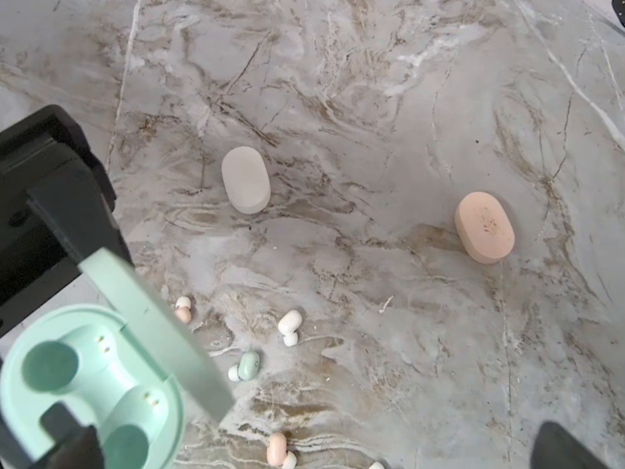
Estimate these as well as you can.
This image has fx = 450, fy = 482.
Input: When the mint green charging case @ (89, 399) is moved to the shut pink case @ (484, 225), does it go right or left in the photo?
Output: right
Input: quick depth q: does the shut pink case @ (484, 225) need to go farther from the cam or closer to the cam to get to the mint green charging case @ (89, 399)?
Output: closer
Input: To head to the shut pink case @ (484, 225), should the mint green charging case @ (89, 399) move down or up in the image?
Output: up
